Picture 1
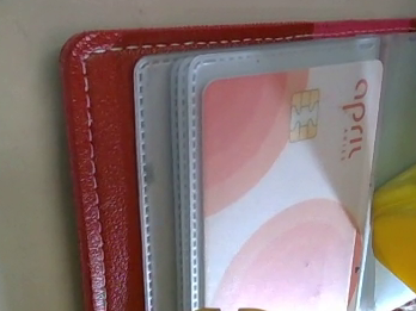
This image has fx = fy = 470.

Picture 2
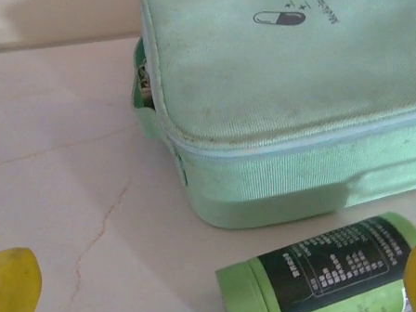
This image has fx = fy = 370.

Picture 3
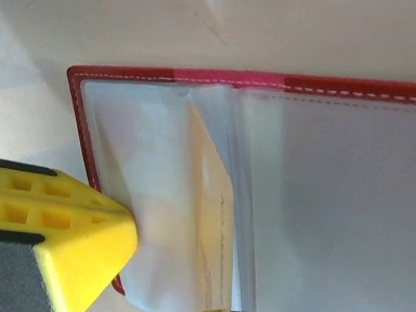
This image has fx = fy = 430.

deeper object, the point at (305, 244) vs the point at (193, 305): the point at (193, 305)
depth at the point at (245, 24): 0.110 m
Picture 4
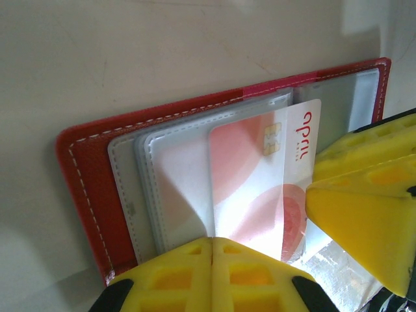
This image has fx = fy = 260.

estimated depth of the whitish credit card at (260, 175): 0.095 m
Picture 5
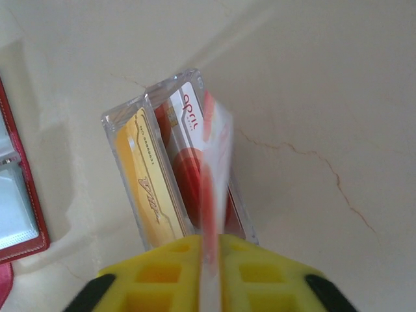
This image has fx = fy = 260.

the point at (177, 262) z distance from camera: 0.070 m
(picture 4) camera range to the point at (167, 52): 0.071 m
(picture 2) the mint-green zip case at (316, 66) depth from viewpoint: 0.218 m
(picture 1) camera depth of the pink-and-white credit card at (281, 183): 0.105 m
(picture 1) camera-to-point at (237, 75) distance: 0.090 m
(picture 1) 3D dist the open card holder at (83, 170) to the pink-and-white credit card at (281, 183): 0.045 m
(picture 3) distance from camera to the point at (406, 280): 0.092 m
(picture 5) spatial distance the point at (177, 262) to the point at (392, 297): 0.193 m
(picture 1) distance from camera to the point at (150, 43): 0.083 m
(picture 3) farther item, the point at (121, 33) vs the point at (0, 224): the point at (121, 33)
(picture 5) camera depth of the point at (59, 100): 0.206 m
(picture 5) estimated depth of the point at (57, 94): 0.206 m
